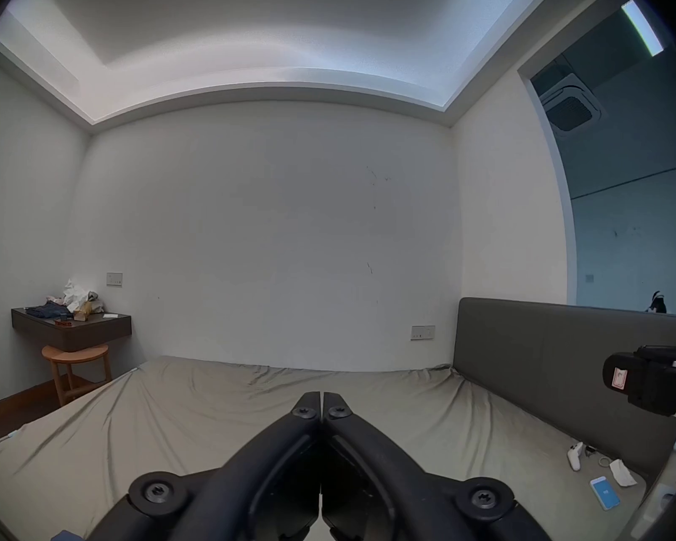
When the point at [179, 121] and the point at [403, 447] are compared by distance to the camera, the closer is the point at [403, 447].
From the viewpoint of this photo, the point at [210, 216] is 134 centimetres away.
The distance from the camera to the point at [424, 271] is 150 centimetres.
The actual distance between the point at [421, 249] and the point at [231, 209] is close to 123 centimetres.
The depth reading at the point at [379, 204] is 149 centimetres.
